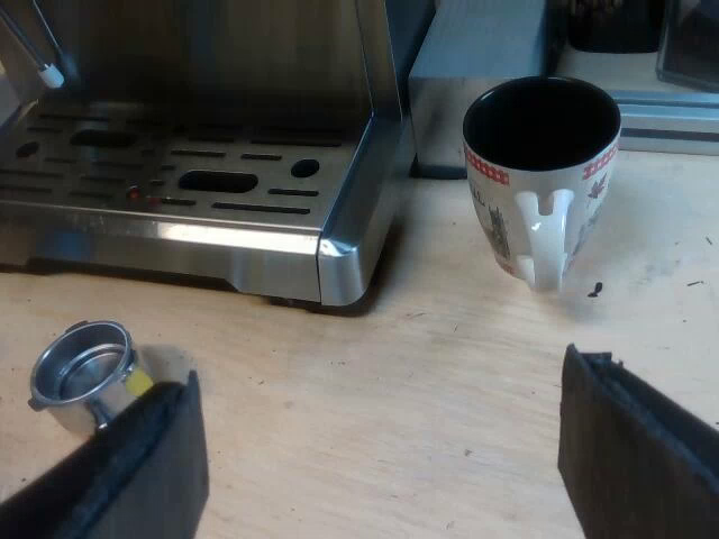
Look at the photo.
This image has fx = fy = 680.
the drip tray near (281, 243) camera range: 0.401 m.
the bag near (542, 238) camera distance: Not in view.
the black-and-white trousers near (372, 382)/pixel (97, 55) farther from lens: Black-and-white trousers not found.
